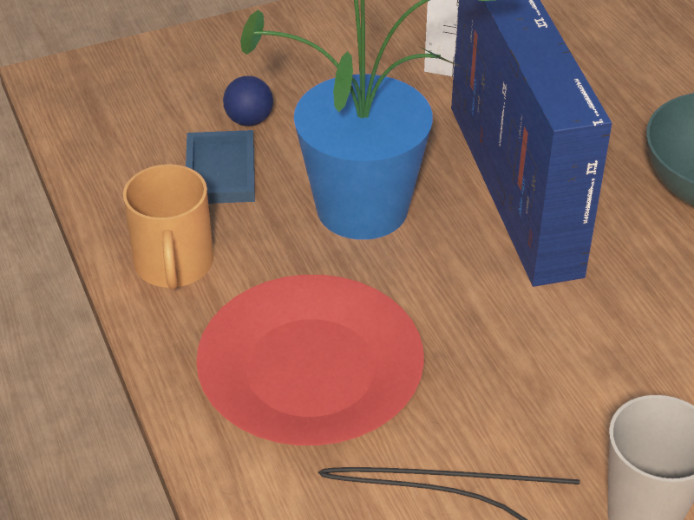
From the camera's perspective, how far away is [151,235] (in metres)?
1.312

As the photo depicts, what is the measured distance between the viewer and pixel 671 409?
1.121 m

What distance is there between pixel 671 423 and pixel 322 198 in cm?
43.7

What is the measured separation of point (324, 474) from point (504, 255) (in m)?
0.333

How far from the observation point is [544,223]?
51.13 inches

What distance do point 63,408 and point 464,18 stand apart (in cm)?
113.5

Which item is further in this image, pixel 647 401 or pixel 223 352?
pixel 223 352

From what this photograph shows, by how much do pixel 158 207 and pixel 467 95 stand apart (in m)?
0.363

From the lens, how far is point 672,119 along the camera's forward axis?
1.479m

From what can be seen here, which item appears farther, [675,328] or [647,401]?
[675,328]

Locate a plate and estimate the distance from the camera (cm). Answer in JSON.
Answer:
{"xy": [310, 360], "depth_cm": 128.6}

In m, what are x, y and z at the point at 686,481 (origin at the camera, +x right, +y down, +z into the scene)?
(0.265, 0.173, 1.058)

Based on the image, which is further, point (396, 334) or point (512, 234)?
point (512, 234)

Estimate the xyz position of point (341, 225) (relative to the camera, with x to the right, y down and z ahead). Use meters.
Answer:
(-0.006, -0.035, 1.398)

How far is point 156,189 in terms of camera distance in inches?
53.89

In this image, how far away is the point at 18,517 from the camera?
211.2 centimetres

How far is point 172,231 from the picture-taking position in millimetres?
1306

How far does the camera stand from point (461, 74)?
4.912ft
